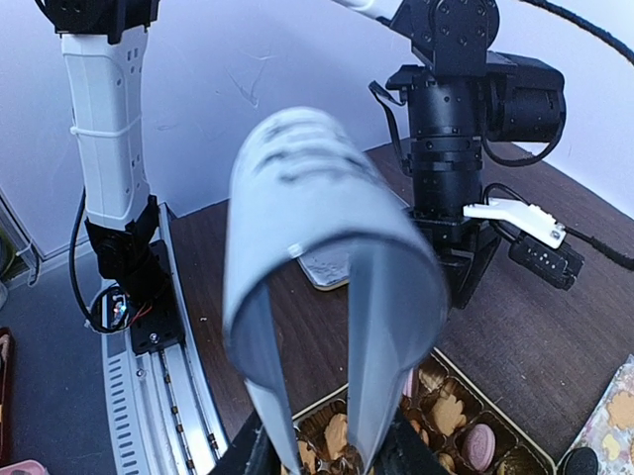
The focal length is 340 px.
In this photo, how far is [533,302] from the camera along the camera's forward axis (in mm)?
349

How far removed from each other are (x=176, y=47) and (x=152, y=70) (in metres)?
0.055

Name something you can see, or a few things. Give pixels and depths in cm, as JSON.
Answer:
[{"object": "rail", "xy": [149, 395], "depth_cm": 30.6}, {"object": "tin", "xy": [465, 436], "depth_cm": 22.4}]

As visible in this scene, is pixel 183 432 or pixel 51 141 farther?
pixel 51 141

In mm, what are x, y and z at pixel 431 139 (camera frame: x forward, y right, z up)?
(226, 78, 69)

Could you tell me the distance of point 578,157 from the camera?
52.4cm

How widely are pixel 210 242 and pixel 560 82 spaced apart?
1.561 ft

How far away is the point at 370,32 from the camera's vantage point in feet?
1.849

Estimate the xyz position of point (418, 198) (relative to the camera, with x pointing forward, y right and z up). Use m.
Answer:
(0.250, 0.074, 0.028)

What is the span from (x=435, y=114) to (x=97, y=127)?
27.0 cm

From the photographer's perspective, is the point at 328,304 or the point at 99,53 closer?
the point at 99,53

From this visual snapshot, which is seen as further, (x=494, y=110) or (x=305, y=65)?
(x=305, y=65)

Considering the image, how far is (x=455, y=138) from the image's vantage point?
0.715 ft

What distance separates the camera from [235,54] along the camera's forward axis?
1.617 ft

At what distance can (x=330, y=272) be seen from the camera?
0.419m

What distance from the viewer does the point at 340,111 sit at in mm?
635

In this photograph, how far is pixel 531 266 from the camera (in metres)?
0.201

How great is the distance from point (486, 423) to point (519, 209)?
17.1 centimetres
